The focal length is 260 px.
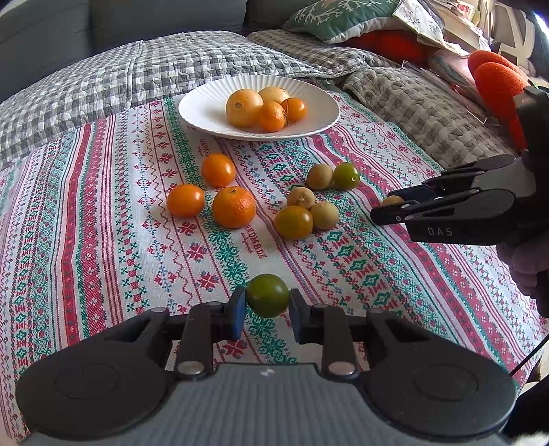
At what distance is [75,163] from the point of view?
0.274m

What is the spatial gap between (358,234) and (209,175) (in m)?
0.154

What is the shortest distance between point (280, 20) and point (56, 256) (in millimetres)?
979

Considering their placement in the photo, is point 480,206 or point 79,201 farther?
point 79,201

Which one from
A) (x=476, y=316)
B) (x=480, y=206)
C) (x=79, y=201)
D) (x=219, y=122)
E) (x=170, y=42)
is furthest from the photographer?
(x=170, y=42)

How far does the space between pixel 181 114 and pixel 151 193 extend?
10.7 cm

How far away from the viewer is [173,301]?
176 mm

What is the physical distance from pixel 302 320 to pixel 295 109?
0.280 metres

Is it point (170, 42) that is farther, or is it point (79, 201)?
point (170, 42)

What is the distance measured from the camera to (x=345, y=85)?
421 mm

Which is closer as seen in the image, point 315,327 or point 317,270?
point 315,327

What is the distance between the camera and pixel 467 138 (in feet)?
0.928

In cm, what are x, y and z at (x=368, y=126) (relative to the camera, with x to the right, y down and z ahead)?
(14.8, -15.8, 32.9)

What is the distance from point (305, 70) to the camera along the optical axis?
16.20 inches

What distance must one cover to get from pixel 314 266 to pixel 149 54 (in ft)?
2.048

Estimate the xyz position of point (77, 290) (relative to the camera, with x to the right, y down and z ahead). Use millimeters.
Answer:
(-162, 48, 170)

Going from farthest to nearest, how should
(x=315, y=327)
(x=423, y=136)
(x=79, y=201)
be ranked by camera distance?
(x=423, y=136) → (x=79, y=201) → (x=315, y=327)

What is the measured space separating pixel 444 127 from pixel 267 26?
0.758 metres

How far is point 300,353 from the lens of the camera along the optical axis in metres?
0.159

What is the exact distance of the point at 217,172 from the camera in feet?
0.796

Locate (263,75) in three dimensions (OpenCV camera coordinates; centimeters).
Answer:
(-0.6, -26.4, 36.5)

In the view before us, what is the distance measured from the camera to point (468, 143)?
280mm

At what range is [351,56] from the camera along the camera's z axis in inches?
16.88
